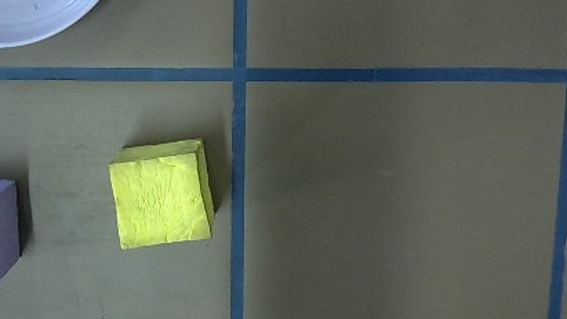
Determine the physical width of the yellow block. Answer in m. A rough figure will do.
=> Probably around 0.06 m.
